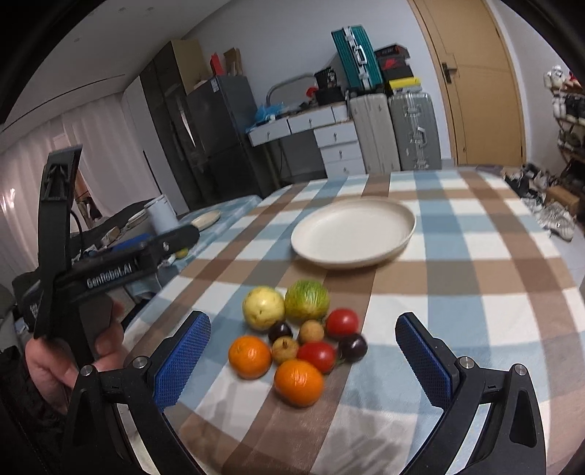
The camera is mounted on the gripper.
Relative to the camera, the green speckled fruit seen at [307, 297] sits at a depth of 21.4 centimeters.
The real-world width of the green speckled fruit seen at [307, 297] is close to 4.5 centimeters.
The range from the camera to the cream plate seen at [364, 231] is 35.3 centimeters.
